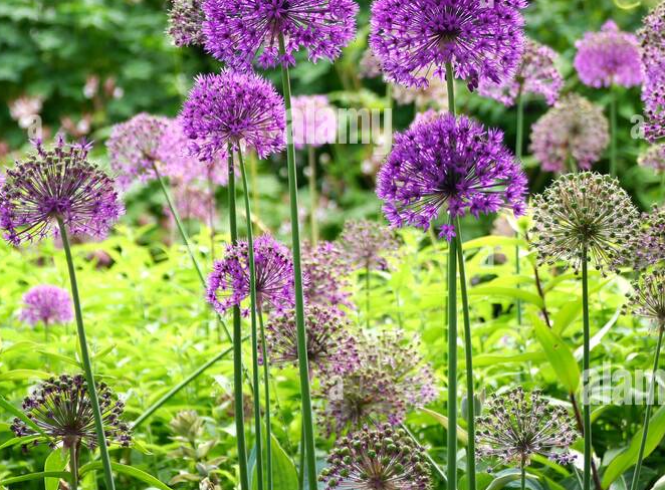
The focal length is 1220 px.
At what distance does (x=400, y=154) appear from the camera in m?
1.48

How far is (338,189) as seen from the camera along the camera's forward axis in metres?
6.35

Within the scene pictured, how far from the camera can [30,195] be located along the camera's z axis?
1.61 meters

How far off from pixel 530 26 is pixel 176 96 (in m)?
2.08

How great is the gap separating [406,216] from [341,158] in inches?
192

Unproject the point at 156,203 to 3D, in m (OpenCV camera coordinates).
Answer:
(-0.94, -0.22, 6.51)

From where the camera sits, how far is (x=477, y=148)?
1.46 meters

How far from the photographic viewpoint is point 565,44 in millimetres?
6080

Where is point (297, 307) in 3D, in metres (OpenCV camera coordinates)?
(-0.04, 0.07, 1.43)

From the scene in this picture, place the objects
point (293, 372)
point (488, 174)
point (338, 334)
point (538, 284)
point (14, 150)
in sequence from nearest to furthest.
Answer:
1. point (488, 174)
2. point (338, 334)
3. point (538, 284)
4. point (293, 372)
5. point (14, 150)

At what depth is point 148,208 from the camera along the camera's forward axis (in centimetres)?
662

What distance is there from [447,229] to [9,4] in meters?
6.33

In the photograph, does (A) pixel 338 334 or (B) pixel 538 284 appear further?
(B) pixel 538 284

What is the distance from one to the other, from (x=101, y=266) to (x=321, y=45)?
13.8 ft

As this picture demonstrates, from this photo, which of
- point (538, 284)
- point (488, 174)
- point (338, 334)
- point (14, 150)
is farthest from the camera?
point (14, 150)

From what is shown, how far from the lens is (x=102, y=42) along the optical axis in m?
7.29

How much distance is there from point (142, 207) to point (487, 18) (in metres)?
5.08

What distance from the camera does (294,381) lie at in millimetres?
2723

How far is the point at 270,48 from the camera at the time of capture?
1.56m

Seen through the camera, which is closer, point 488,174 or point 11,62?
point 488,174

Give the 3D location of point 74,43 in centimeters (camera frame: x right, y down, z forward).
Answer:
(-152, -118, 713)

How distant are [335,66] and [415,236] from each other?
327 cm

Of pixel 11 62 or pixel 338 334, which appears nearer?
pixel 338 334
